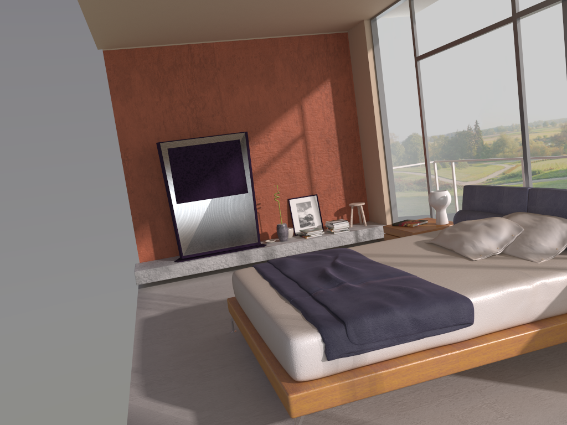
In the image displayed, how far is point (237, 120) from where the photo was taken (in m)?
6.99

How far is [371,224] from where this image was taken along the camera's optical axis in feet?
24.1

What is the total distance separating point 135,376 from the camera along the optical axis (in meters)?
3.68

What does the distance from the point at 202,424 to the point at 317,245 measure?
4.16 metres

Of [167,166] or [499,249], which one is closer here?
[499,249]

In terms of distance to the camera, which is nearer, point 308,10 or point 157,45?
point 308,10

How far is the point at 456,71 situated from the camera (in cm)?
2195

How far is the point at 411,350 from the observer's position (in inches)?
105

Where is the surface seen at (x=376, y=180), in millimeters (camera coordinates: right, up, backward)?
(1362, 467, -7210)

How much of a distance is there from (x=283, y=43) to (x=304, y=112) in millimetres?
1018

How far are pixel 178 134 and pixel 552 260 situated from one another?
502 centimetres

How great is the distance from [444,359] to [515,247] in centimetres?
122

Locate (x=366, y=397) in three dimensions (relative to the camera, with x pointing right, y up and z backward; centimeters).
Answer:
(43, -96, -255)

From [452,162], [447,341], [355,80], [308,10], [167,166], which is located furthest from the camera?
[355,80]

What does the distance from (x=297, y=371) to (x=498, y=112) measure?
21.8m

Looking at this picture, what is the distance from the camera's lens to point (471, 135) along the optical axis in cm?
2214

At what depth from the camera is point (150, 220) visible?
6781 millimetres

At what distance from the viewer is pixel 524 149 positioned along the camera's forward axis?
4440mm

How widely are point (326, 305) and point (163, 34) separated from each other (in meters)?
4.64

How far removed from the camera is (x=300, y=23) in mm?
6508

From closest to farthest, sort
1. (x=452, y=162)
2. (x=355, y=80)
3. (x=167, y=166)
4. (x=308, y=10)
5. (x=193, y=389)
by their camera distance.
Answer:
(x=193, y=389), (x=308, y=10), (x=167, y=166), (x=452, y=162), (x=355, y=80)

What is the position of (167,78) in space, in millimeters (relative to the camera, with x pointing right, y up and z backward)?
(-1581, 1830, -6693)

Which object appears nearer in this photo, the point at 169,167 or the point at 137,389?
the point at 137,389
